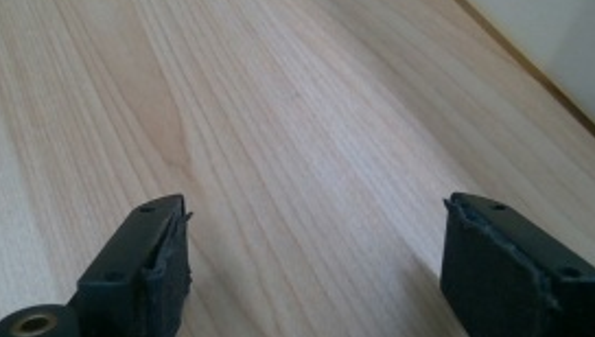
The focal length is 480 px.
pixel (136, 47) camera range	149 mm
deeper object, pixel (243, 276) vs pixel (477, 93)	pixel (477, 93)
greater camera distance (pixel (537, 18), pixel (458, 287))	pixel (537, 18)
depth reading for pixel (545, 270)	65 mm
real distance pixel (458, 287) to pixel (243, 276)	46 mm
